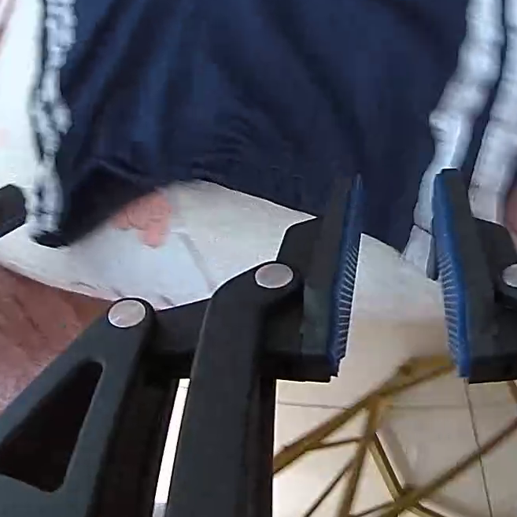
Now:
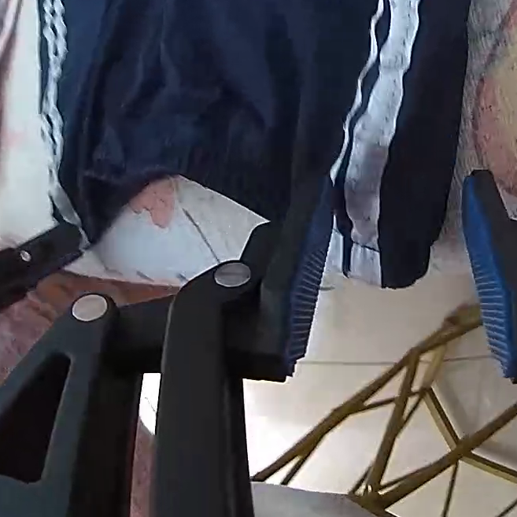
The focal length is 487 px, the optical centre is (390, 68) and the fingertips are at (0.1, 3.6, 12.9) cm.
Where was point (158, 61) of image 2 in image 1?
[187, 66]
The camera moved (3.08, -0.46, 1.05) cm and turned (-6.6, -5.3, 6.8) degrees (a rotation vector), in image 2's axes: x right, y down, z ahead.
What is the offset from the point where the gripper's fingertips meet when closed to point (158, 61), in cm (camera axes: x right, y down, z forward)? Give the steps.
Match in image 1: (187, 66)
Lens distortion: too large to triangulate
Depth ≈ 22.3 cm
Right of the camera ≈ -11.5 cm
Down from the camera ≈ -0.3 cm
From the fingertips = (right, down, depth) - fingertips = (-11.5, -0.3, 22.3) - (0.1, 3.6, 12.9) = (-11.6, -3.9, 9.4) cm
Would the fingertips close on that exact spot? no
